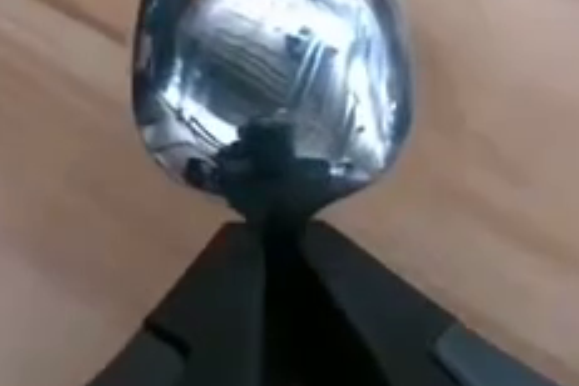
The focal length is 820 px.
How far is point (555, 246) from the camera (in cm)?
13.9
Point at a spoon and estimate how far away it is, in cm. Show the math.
Position in the image: (271, 76)
Edges: (134, 46), (402, 46)
Apparent span = 402 - 134 = 268 px
Physical span ≈ 3.8 cm
Distance = focal length * physical span / apparent span = 820 * 3.8 / 268 = 11.6 cm
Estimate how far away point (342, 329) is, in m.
0.07
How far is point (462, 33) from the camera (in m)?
0.15
